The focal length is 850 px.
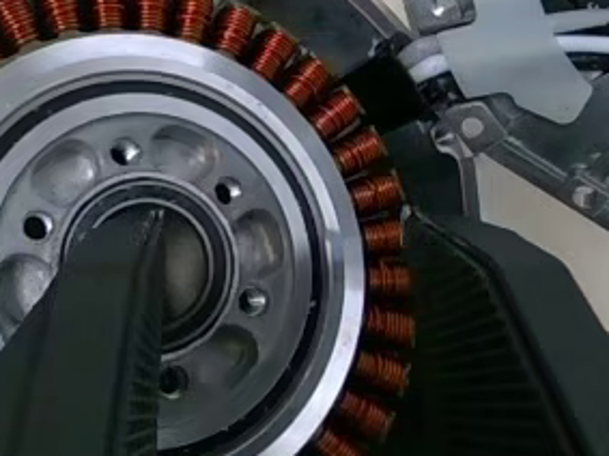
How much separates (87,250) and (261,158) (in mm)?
35

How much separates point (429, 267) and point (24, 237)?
0.045 m

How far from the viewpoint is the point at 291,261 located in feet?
0.363

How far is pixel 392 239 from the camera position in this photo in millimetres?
119

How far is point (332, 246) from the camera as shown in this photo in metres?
0.114

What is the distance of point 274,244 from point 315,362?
1.6cm

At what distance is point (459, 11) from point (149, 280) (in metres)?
0.059

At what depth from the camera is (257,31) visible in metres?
0.118

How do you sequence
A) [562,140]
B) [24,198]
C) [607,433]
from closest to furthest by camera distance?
[607,433] < [24,198] < [562,140]

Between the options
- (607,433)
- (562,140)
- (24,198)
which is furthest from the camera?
(562,140)

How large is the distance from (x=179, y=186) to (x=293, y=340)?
24 millimetres

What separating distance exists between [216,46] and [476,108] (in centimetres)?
3.6

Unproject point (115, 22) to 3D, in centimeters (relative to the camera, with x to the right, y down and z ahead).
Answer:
(-2.5, -2.7, 10.6)

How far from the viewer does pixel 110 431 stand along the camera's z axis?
0.061m

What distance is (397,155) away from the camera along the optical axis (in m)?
0.123

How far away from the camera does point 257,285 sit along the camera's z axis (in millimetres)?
108

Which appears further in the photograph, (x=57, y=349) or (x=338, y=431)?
(x=338, y=431)

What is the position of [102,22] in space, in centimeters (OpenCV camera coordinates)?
(-2.6, -2.7, 10.5)

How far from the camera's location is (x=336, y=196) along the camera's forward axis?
0.377ft

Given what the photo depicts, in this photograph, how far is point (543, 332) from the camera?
7.2cm

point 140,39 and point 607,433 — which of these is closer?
point 607,433

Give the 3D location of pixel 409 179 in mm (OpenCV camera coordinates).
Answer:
(15, -7, 124)
